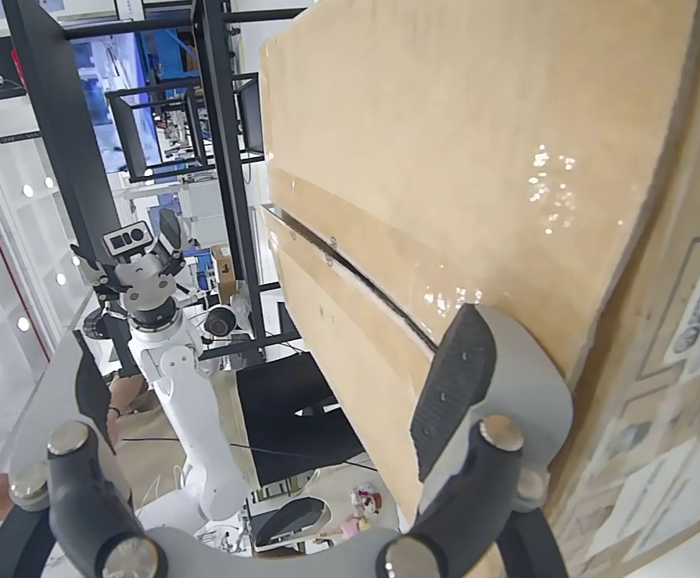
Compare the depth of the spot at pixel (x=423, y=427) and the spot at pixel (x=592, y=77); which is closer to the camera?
spot at pixel (x=592, y=77)
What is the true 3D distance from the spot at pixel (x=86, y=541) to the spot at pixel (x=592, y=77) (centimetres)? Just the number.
11.7
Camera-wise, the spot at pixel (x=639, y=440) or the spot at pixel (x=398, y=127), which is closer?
spot at pixel (x=639, y=440)
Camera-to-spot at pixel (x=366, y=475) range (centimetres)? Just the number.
112.0
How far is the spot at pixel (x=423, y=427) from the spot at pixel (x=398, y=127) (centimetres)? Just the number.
9.4
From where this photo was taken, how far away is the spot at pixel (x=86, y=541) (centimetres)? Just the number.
5.5
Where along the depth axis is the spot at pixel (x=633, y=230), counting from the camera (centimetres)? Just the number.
7.1
